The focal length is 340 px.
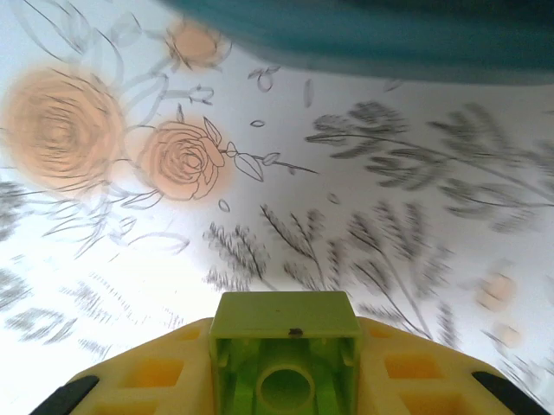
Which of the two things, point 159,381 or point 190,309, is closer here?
point 159,381

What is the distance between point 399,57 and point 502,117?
0.041m

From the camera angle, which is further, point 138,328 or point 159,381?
point 138,328

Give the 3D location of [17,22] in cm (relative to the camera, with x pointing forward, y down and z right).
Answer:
(10.6, -5.9, -8.3)

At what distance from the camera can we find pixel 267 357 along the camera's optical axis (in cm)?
7.5

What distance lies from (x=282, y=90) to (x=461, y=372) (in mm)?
90

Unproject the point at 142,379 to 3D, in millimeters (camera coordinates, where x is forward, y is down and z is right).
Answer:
(70, 36, -29)

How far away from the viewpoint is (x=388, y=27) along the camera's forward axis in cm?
10.5

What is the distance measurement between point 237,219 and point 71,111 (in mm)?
66

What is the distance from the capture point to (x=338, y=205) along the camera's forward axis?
11.6 cm

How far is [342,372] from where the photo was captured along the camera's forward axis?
7.9 centimetres

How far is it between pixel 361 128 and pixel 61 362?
139mm

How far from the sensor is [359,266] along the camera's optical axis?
12.0 centimetres

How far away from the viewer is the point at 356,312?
0.403ft

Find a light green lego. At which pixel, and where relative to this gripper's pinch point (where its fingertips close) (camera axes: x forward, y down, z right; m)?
(286, 332), offset (-0.022, -0.009, 0.000)

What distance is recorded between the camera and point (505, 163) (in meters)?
0.114

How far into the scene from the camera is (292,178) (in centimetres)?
11.5
